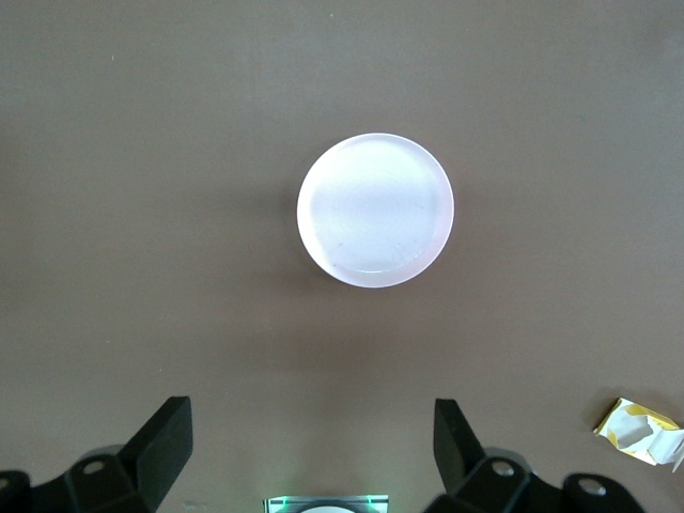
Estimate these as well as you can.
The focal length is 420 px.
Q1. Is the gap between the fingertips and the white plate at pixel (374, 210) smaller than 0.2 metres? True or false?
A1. False

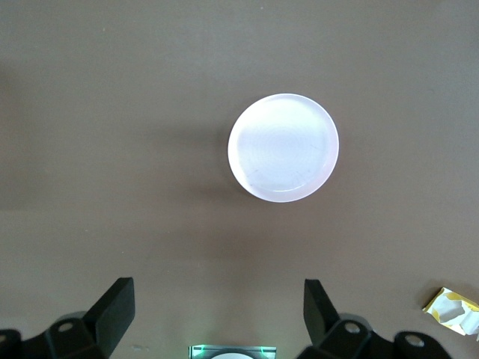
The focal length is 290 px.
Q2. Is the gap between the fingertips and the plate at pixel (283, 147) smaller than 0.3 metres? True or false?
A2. False

